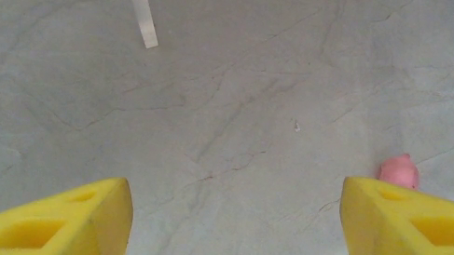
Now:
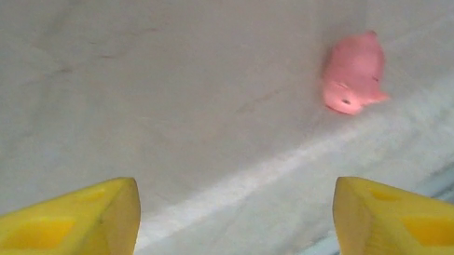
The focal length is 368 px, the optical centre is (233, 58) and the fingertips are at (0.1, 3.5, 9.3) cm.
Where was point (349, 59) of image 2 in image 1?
[393, 172]
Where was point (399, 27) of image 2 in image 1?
[427, 152]
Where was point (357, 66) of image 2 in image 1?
[399, 177]
